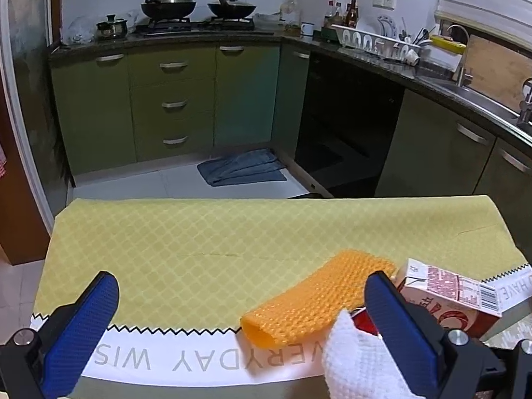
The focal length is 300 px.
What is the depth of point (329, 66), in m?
1.272
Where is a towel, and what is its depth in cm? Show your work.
Pixel: (253, 166)
Edge pixels: (199, 171), (282, 163)
Size in the image = √((282 - 199)² + (171 - 163)²) = 83 px
Actual size ≈ 52.4 cm
Distance from the camera = focal length × actual size / size in the image = 300 × 52.4 / 83 = 189.4 cm
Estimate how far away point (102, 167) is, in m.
1.532
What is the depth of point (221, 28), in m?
1.548
